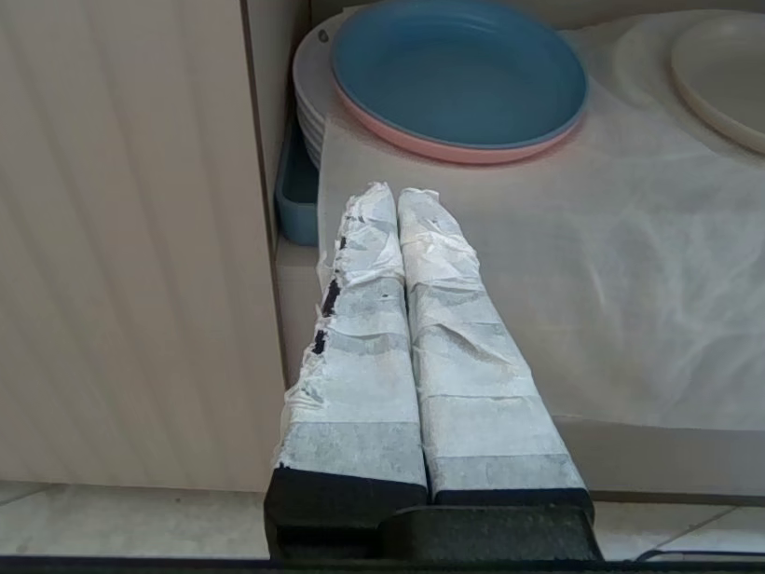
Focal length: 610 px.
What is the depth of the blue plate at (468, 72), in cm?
44.5
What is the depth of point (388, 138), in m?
0.401
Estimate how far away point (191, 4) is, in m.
0.271
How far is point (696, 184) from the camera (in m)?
0.412
